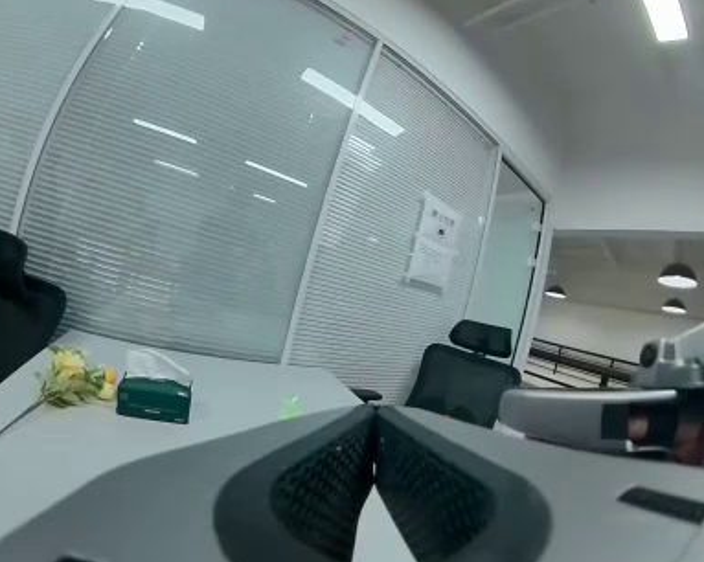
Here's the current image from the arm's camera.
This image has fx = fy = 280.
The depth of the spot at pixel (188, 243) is 35.5 inches.
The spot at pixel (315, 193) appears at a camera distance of 43.7 inches.
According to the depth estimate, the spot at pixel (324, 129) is 42.9 inches from the camera.
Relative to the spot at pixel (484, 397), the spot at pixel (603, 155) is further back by 27.9 inches.
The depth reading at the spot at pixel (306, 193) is 42.9 inches.
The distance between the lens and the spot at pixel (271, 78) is 37.3 inches.
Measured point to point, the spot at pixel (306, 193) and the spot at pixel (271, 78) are 19.8 inches apart.
